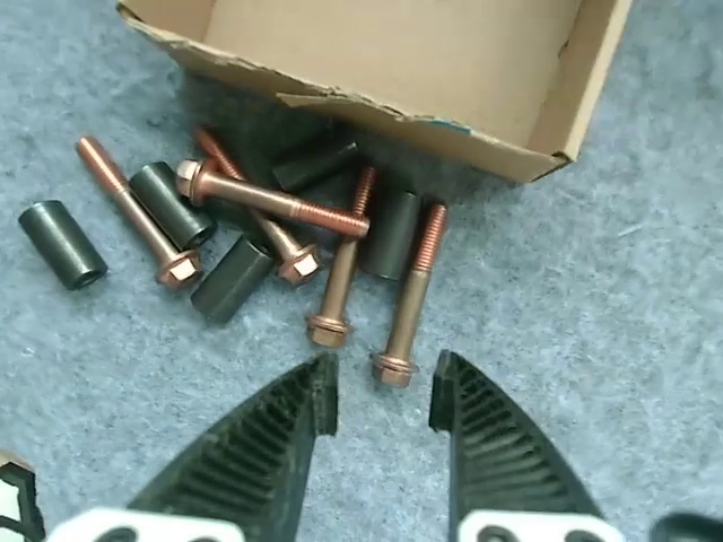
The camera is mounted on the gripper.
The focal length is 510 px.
### Quick one: depth of the spot at pixel <125, 267>?
0.219 metres

### Tell me the distance from the viewpoint to the spot at pixel <495, 433>.
0.098 metres

### How far does the camera sit from the adjacent bolt at <339, 282>?
0.205 metres

### I'd like the distance from the camera to the spot at pixel <374, 318>.
0.215 metres

